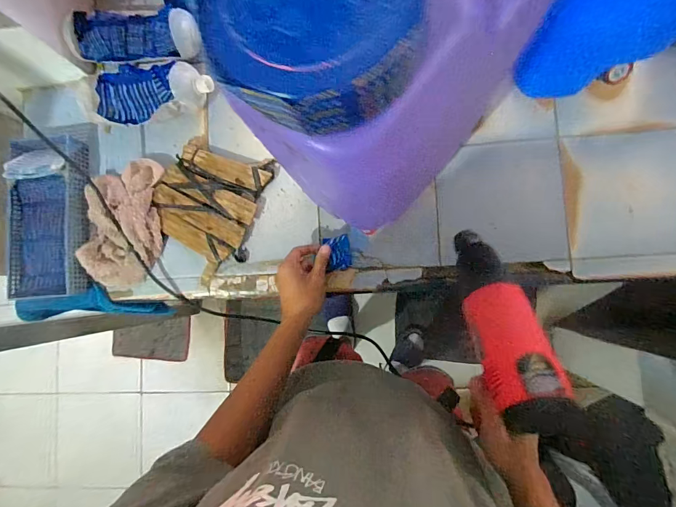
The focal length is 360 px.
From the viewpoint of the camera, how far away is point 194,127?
0.650 metres

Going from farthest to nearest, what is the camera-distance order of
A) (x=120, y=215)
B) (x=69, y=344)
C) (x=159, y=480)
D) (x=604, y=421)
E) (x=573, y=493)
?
(x=69, y=344) → (x=573, y=493) → (x=604, y=421) → (x=120, y=215) → (x=159, y=480)

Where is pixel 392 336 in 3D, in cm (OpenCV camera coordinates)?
(21.8, 33.2, 142.6)

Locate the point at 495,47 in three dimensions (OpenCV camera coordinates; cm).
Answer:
(22.7, -29.8, 51.4)

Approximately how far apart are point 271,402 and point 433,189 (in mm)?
412

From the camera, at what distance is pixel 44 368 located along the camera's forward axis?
5.340 ft

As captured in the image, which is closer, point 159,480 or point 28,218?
point 159,480

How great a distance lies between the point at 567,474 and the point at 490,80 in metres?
1.234

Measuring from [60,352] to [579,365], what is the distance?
2078 mm

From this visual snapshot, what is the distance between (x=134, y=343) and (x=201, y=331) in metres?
0.290

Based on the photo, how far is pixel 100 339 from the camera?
1.626 meters

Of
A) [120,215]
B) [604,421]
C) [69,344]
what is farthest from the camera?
[69,344]

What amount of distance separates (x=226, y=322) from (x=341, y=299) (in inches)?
20.19

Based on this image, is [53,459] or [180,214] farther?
[53,459]

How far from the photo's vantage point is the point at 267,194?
2.072 ft

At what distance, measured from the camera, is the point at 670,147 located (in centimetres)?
60.2

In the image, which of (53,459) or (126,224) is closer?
(126,224)

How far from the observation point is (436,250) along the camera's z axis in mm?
593

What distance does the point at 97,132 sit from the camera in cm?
66.7

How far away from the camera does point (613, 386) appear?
100.8 centimetres

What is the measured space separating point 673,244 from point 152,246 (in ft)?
2.983

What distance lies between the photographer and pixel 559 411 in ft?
3.732

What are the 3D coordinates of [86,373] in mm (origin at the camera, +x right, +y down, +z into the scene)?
(-1162, 553, 1643)
